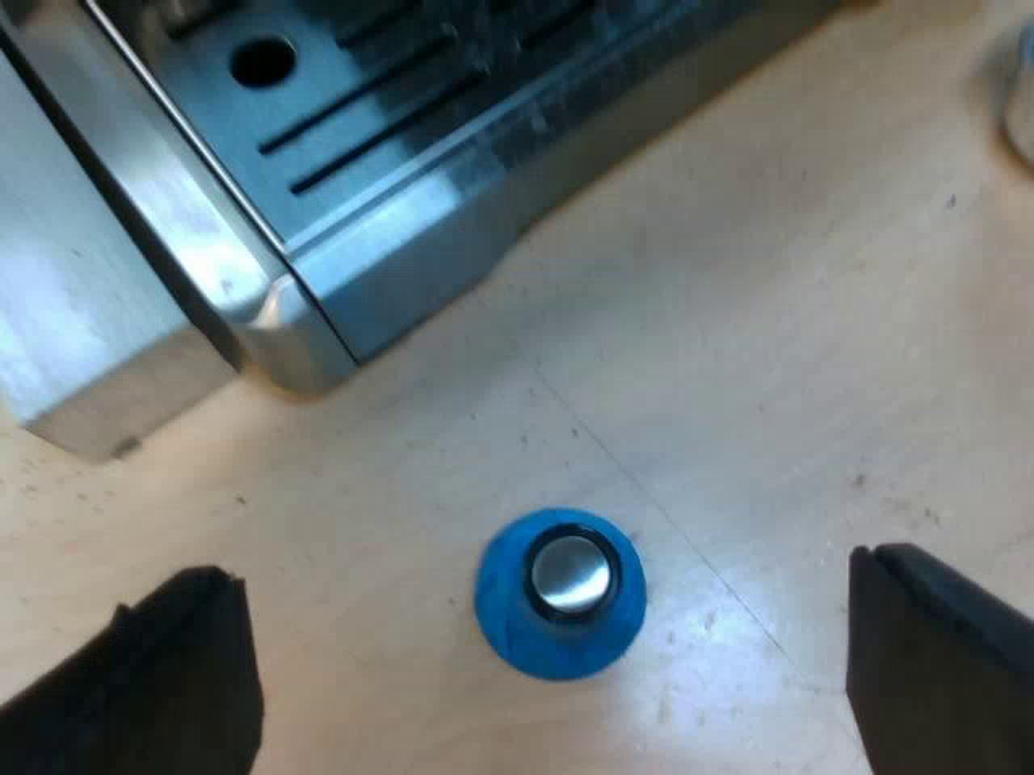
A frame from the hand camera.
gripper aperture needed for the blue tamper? Roughly 50 mm.
